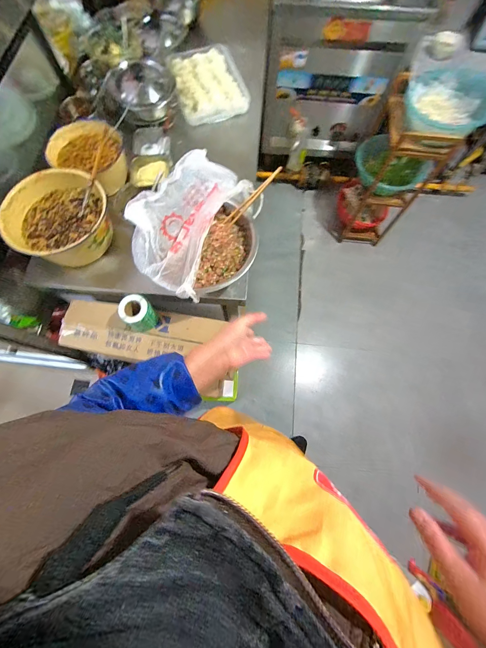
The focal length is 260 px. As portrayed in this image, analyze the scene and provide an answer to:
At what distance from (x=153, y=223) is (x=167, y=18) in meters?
0.86

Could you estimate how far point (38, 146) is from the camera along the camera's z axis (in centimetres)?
84.7

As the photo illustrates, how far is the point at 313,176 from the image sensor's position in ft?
5.43

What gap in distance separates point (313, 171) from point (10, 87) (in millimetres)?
1447

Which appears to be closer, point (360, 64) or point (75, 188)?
point (75, 188)

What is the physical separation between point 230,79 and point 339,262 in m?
1.10

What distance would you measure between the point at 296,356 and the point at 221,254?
89.6cm

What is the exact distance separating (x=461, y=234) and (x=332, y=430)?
1.55 m

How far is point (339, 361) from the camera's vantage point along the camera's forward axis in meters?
1.46

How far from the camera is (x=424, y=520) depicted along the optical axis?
0.29m

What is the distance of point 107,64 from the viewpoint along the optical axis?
0.83 m

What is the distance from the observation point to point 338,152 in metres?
1.56

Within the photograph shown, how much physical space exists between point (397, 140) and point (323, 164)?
0.61 m

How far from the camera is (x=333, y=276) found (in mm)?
1689

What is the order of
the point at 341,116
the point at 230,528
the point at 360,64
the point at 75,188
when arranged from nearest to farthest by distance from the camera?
the point at 230,528, the point at 75,188, the point at 360,64, the point at 341,116

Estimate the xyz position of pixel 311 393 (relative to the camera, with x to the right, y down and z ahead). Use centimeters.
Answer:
(36.1, 36.7, 139.5)

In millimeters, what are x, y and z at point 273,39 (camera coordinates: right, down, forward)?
(132, -1222, 1130)

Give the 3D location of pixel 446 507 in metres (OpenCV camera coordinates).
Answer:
(0.223, 0.201, 0.288)

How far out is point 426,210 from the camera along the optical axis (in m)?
1.80

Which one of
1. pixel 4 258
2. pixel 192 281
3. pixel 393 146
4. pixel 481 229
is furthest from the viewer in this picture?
pixel 481 229

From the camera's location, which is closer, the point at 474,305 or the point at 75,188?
the point at 75,188

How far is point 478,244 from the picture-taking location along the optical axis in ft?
5.57

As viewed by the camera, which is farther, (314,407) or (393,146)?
(314,407)
